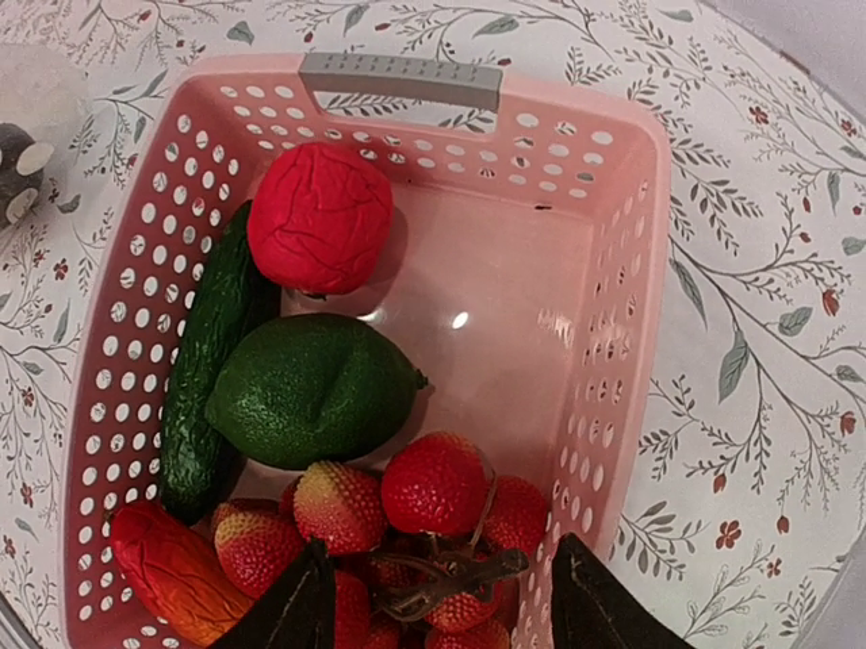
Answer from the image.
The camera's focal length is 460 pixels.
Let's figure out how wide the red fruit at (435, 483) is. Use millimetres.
35
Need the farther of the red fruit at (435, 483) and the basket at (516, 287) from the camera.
basket
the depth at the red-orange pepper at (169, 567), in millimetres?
156
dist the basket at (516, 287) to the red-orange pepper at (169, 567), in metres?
0.206
